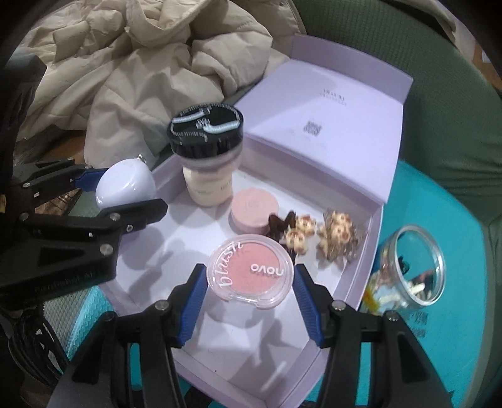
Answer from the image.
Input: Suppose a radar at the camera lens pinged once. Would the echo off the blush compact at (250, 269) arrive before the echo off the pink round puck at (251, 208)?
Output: yes
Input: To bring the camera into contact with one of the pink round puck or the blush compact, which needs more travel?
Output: the pink round puck
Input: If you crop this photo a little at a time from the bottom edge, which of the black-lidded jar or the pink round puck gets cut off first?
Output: the pink round puck
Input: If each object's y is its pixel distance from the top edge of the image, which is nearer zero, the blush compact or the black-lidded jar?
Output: the black-lidded jar
